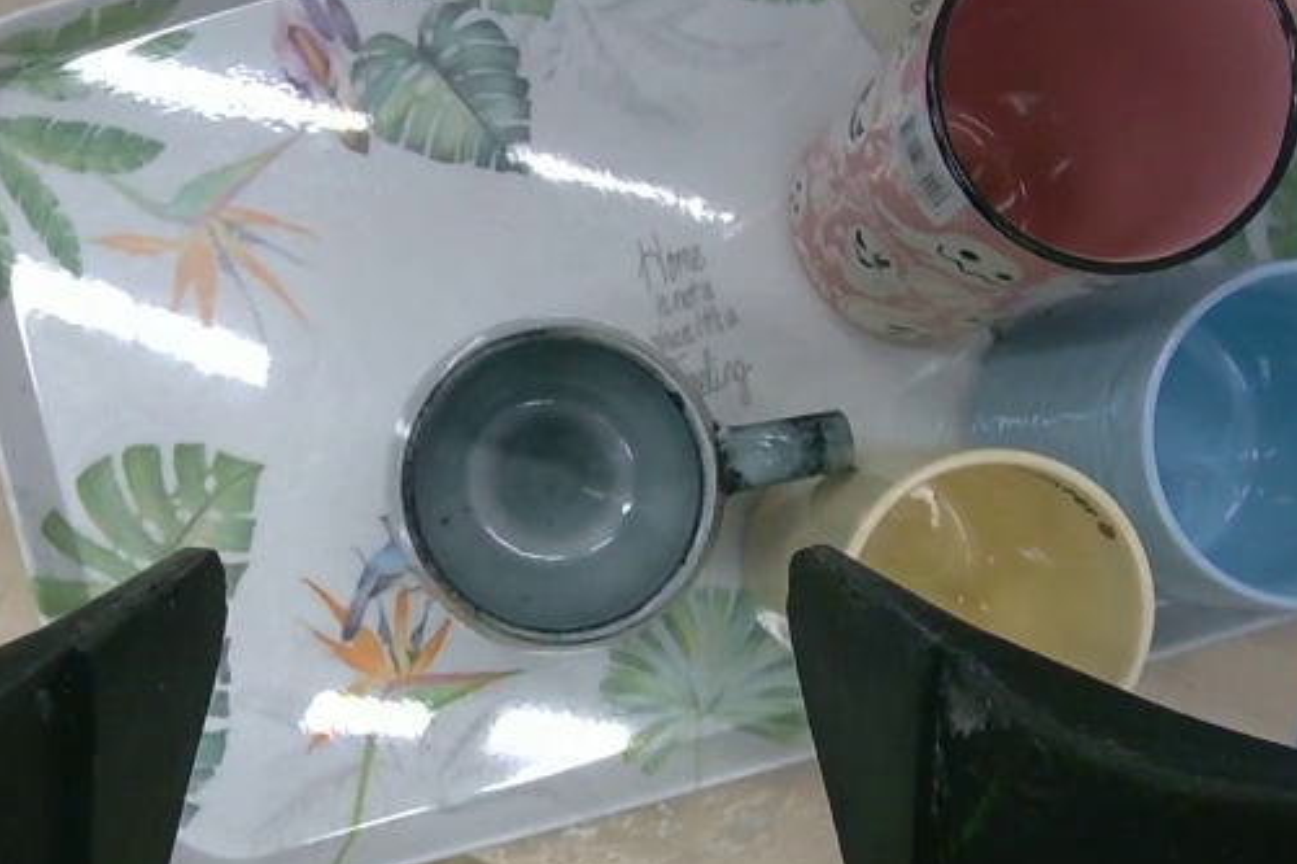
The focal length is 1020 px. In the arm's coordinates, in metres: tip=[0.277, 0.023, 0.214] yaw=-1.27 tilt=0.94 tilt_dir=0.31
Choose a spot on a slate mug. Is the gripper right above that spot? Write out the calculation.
Slate mug: pixel (561, 483)
Going straight down, the gripper lands at: (516, 529)
Error right in the picture ≈ 0.015 m
Error up in the picture ≈ 0.014 m
Picture right, in the arm's axes = (cos(yaw), sin(yaw)) = (cos(-1.27), sin(-1.27)) = (0.296, -0.955)
Picture up, in the arm's axes = (-sin(yaw), cos(yaw)) = (0.955, 0.296)
Move = error right × picture right + error up × picture up = 0.015 × (0.296, -0.955) + 0.014 × (0.955, 0.296) = (0.018, -0.010) m
Goal = tip + move = (0.277, 0.023) + (0.018, -0.010) = (0.295, 0.013) m
Length of the move = √(0.018² + (-0.010)²) = 0.021 m
Lined up (within 0.02 m)? 0.021 ≥ 0.02, so no
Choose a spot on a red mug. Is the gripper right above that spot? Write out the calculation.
Red mug: pixel (1106, 81)
Going straight down, the gripper lands at: (516, 529)
Error right in the picture ≈ 0.163 m
Error up in the picture ≈ 0.123 m
Picture right, in the arm's axes = (cos(yaw), sin(yaw)) = (cos(-1.27), sin(-1.27)) = (0.296, -0.955)
Picture up, in the arm's axes = (-sin(yaw), cos(yaw)) = (0.955, 0.296)
Move = error right × picture right + error up × picture up = 0.163 × (0.296, -0.955) + 0.123 × (0.955, 0.296) = (0.166, -0.119) m
Goal = tip + move = (0.277, 0.023) + (0.166, -0.119) = (0.443, -0.096) m
Length of the move = √(0.166² + (-0.119)²) = 0.204 m
Lined up (within 0.02 m)? 0.204 ≥ 0.02, so no
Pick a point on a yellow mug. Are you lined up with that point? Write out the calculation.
Yellow mug: pixel (989, 574)
Going straight down, the gripper lands at: (516, 529)
Error right in the picture ≈ 0.148 m
Error up in the picture ≈ -0.015 m
Picture right, in the arm's axes = (cos(yaw), sin(yaw)) = (cos(-1.27), sin(-1.27)) = (0.296, -0.955)
Picture up, in the arm's axes = (-sin(yaw), cos(yaw)) = (0.955, 0.296)
Move = error right × picture right + error up × picture up = 0.148 × (0.296, -0.955) + (-0.015) × (0.955, 0.296) = (0.029, -0.146) m
Goal = tip + move = (0.277, 0.023) + (0.029, -0.146) = (0.306, -0.123) m
Length of the move = √(0.029² + (-0.146)²) = 0.149 m
Lined up (within 0.02 m)? 0.149 ≥ 0.02, so no
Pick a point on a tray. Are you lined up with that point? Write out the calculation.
Tray: pixel (55, 159)
Going straight down, the gripper lands at: (516, 529)
Error right in the picture ≈ -0.159 m
Error up in the picture ≈ 0.127 m
Picture right, in the arm's axes = (cos(yaw), sin(yaw)) = (cos(-1.27), sin(-1.27)) = (0.296, -0.955)
Picture up, in the arm's axes = (-sin(yaw), cos(yaw)) = (0.955, 0.296)
Move = error right × picture right + error up × picture up = -0.159 × (0.296, -0.955) + 0.127 × (0.955, 0.296) = (0.074, 0.189) m
Goal = tip + move = (0.277, 0.023) + (0.074, 0.189) = (0.351, 0.212) m
Length of the move = √(0.074² + 0.189²) = 0.203 m
Lined up (within 0.02 m)? 0.203 ≥ 0.02, so no
